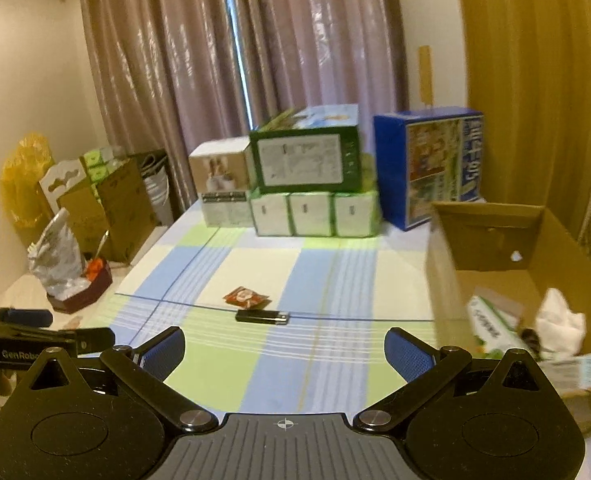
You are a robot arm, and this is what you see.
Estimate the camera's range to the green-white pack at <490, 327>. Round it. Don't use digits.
Thirty centimetres
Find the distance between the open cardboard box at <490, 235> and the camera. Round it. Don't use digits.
Forty-three centimetres
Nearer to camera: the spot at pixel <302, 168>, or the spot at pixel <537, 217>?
The spot at pixel <537, 217>
